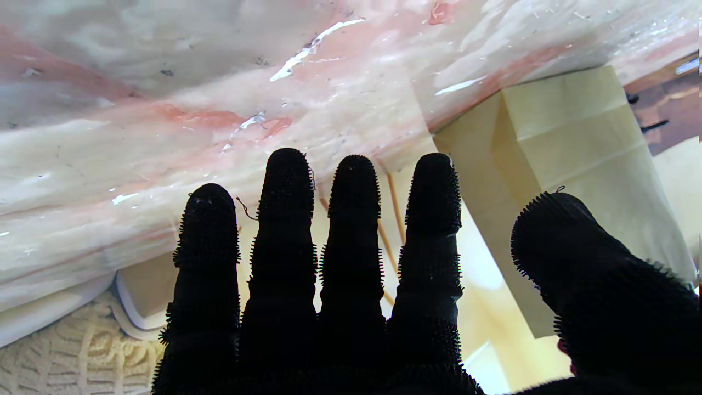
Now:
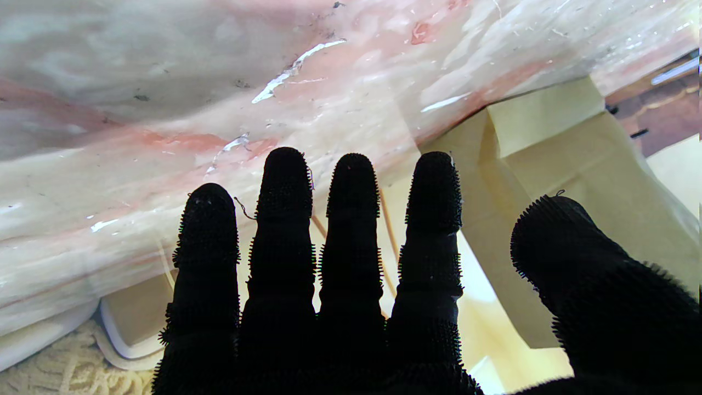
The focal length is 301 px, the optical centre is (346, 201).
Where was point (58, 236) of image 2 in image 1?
[82, 207]
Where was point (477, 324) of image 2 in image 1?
[480, 310]
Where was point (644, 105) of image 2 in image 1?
[667, 94]
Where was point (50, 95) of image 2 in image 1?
[83, 67]
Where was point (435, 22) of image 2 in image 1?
[454, 2]
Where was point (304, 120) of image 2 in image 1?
[319, 100]
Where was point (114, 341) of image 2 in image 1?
[129, 312]
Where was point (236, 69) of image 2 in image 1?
[257, 46]
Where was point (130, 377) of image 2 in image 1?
[145, 347]
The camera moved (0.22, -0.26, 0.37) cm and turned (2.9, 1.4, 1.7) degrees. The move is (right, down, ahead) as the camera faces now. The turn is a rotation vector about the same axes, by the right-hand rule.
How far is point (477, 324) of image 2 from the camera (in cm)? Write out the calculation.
In image 1: (480, 310)
Lens distortion: small
With the camera's turn undone = (480, 310) rotated by (-2.9, -1.4, -1.7) degrees = (477, 322)
Shift in y = 322 - 324 = -2 px, too small to triangulate
Depth by eye ≈ 67.4 cm
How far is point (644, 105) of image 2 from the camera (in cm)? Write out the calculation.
In image 1: (667, 94)
Lens distortion: too large to triangulate
Depth by eye ≈ 176.6 cm
